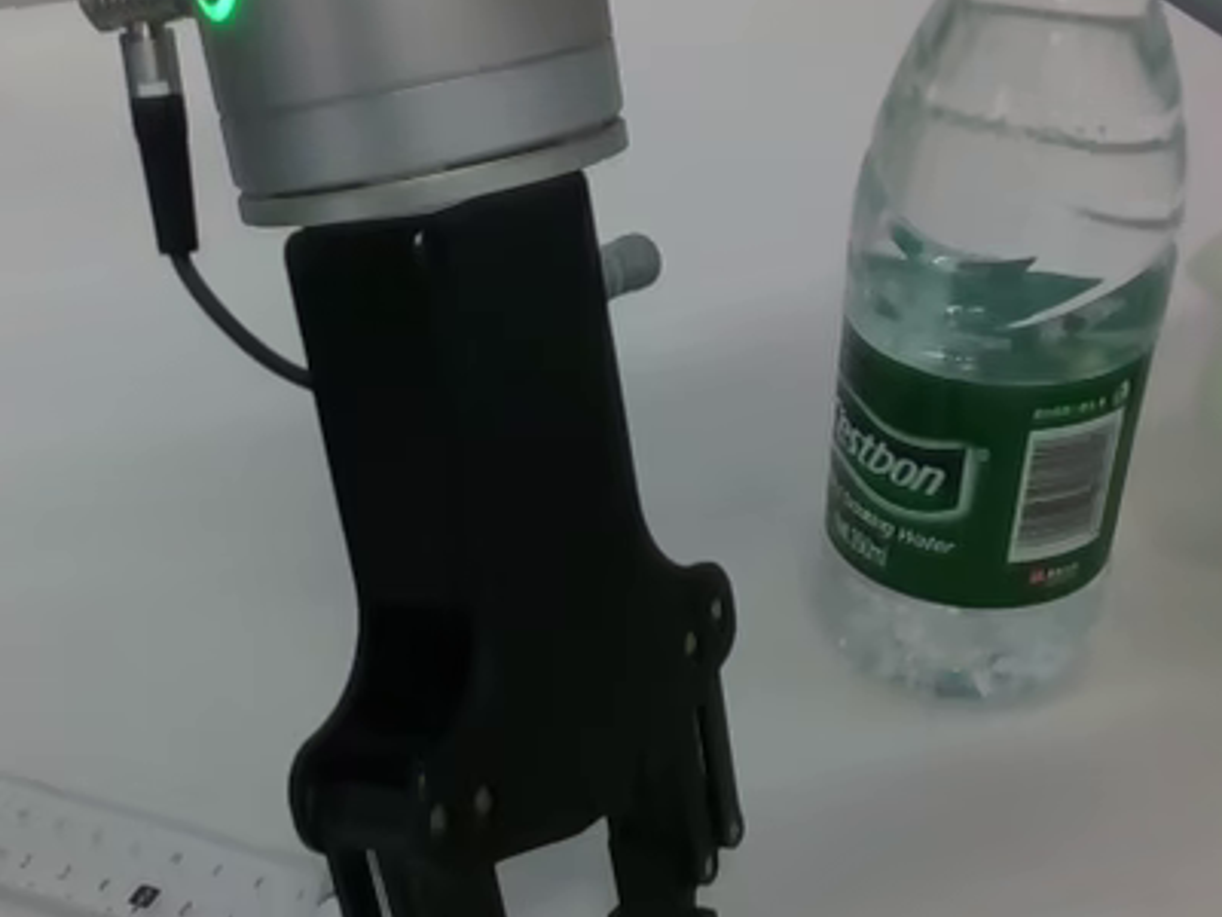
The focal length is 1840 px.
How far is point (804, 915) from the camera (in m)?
0.353
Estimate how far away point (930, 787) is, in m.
0.378
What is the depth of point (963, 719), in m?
0.393
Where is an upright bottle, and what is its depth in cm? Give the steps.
Position in the image: (994, 307)
Opposite edges: (847, 243), (1170, 289)
Span in pixels = sqrt((1170 - 847)**2 + (289 - 243)**2) = 326 px
True span ~ 5.9 cm
Distance from the camera = focal length * true span / span in pixels = 1840 * 5.9 / 326 = 33.3 cm
